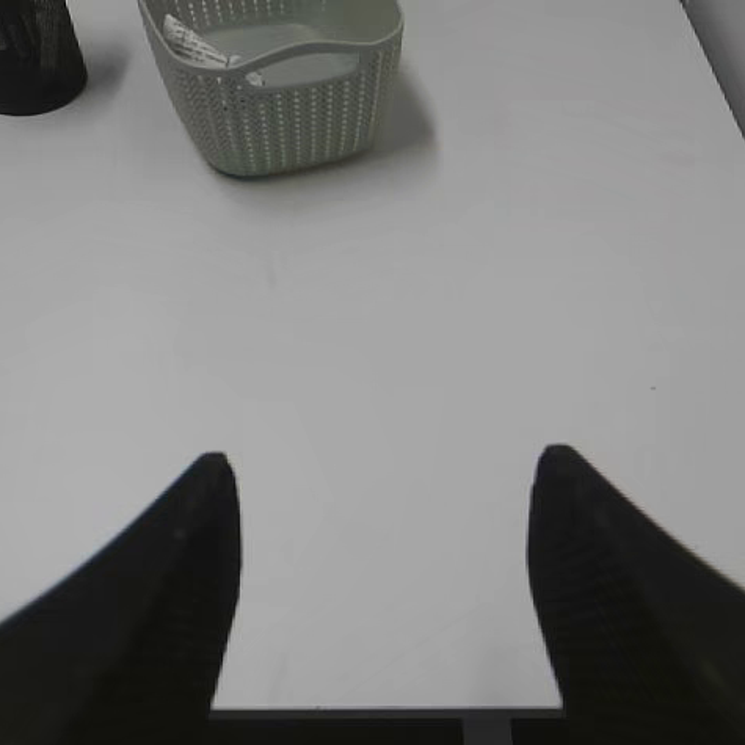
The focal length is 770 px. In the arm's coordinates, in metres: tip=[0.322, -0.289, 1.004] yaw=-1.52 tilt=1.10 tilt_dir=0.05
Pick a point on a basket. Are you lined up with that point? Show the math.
Basket: at (311, 85)
Where the gripper would land if lowered vertically: below the picture
Gap right in the picture ≈ -0.037 m
Gap up in the picture ≈ 0.337 m
Picture right, in the arm's axes = (cos(yaw), sin(yaw)) = (cos(-1.52), sin(-1.52)) = (0.051, -0.999)
Picture up, in the arm's axes = (-sin(yaw), cos(yaw)) = (0.999, 0.051)
Move = gap right · picture right + gap up · picture up = -0.037 · (0.051, -0.999) + 0.337 · (0.999, 0.051) = (0.335, 0.054) m
New position = tip + move = (0.322, -0.289) + (0.335, 0.054) = (0.657, -0.235) m
Length of the move = √(0.335² + 0.054²) = 0.339 m
Lined up (within 0.02 m)? 0.339 ≥ 0.02, so no
